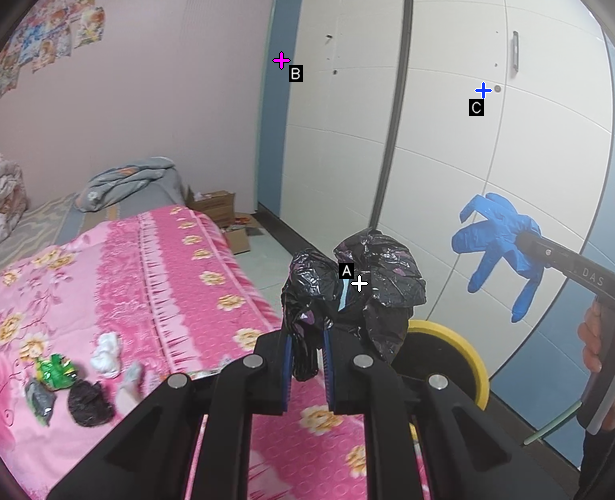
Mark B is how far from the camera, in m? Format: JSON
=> {"answer_m": 1.181}
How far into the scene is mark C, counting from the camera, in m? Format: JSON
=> {"answer_m": 0.462}
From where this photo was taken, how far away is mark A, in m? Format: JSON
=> {"answer_m": 0.125}
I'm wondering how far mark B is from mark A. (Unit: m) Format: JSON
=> {"answer_m": 1.598}
